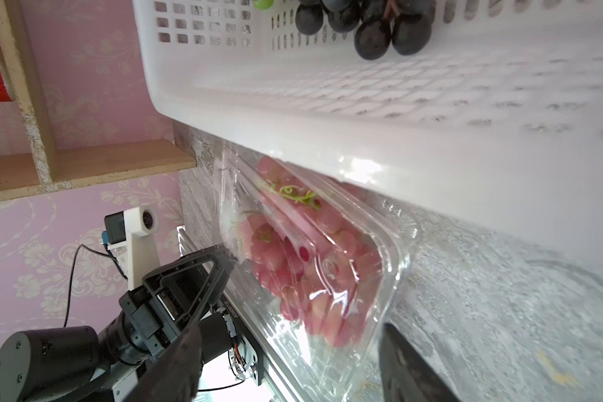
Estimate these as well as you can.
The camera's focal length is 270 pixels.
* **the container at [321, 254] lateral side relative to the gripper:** Right.
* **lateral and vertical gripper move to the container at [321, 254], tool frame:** 25 millimeters right; 44 millimeters down.
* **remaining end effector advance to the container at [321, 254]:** 95 millimeters.
